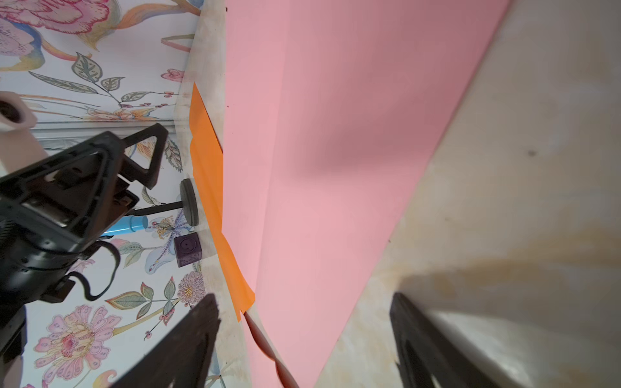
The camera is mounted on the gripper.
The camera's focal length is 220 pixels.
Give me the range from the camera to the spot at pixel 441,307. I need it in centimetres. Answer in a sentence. The estimated depth of the spot at pixel 441,307 from the camera is 8.1 cm.
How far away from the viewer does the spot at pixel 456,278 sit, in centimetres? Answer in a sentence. From where the picture was taken, the spot at pixel 456,278 is about 7.5 cm away.
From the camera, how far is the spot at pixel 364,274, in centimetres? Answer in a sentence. From the viewpoint of this photo, the spot at pixel 364,274 is 11.0 cm away.
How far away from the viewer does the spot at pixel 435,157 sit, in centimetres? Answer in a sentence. The distance between the lens and the spot at pixel 435,157 is 7.5 cm.
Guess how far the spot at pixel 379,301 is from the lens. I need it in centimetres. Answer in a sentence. The camera is separated from the spot at pixel 379,301 by 10.4 cm.
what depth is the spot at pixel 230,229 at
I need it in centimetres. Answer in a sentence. The camera depth at the spot at pixel 230,229 is 29.4 cm.
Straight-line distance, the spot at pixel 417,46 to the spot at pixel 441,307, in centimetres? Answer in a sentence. The vector from the spot at pixel 417,46 to the spot at pixel 441,307 has a length of 8.7 cm.
